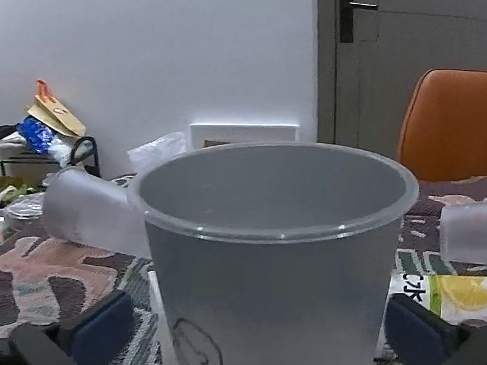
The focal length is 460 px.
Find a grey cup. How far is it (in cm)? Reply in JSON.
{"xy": [274, 274], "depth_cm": 10.2}
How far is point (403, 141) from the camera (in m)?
0.82
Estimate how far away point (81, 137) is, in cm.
190.2
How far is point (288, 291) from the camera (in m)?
0.10
